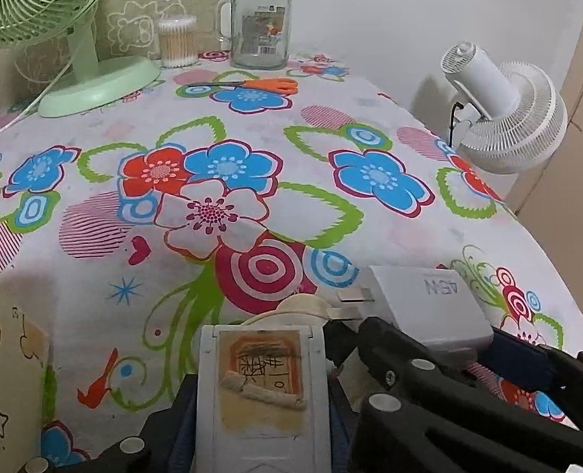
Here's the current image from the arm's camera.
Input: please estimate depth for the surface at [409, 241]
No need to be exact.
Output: 20 centimeters
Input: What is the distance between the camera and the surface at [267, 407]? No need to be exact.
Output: 9 centimeters
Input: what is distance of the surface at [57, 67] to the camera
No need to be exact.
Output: 38 centimeters
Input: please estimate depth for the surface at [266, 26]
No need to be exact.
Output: 36 centimeters
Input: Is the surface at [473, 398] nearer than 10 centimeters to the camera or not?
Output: Yep
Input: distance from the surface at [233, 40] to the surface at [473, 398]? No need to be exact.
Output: 46 centimeters
